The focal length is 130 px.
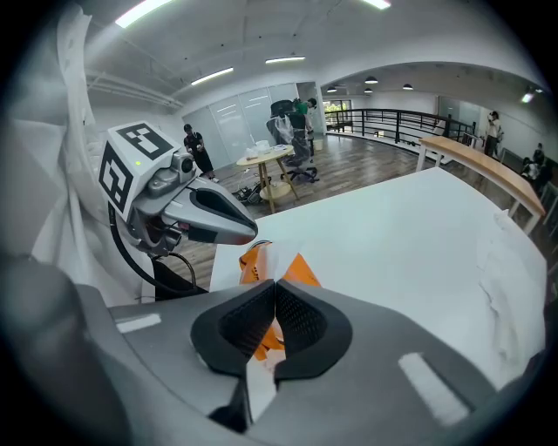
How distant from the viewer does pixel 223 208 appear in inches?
6.62

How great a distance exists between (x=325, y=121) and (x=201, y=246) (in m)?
5.34

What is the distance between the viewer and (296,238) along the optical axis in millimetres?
276

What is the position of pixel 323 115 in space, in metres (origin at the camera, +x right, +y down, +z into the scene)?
(1.553, -3.675, 3.792)

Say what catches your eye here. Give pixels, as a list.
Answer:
- tissue (276, 255)

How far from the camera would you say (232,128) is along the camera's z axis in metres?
3.79

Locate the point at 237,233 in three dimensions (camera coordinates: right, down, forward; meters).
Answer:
(-0.045, 0.015, 0.140)

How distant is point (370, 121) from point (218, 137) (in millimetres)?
4972

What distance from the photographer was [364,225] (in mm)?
249

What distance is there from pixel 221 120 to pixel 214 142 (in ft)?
2.58

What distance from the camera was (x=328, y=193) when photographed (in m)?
1.60

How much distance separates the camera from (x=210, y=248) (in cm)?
146.9

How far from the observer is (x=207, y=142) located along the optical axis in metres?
3.90

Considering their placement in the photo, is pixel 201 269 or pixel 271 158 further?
pixel 201 269

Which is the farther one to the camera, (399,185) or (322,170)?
(322,170)

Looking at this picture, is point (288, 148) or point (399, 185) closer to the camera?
point (399, 185)

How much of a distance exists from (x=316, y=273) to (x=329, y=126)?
18.322 ft

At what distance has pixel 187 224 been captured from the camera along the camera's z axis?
11.9 cm
